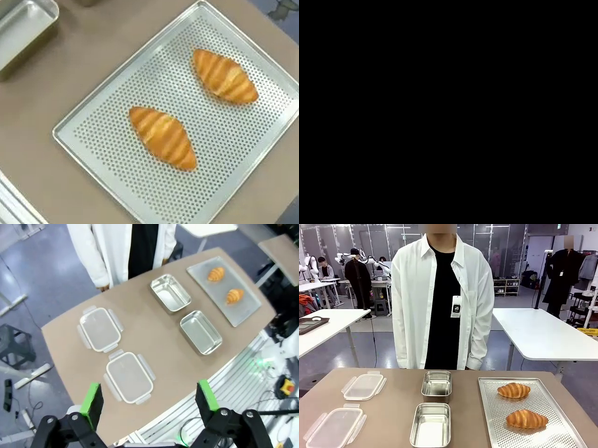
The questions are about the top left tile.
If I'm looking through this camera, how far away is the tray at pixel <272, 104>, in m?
Roughly 0.689 m.

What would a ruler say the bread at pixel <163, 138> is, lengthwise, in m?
It measures roughly 0.138 m.

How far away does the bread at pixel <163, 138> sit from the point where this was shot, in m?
Roughly 0.586 m.

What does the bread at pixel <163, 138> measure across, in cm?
roughly 7.1 cm

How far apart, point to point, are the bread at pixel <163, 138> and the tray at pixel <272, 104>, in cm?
Close to 23.8 cm.

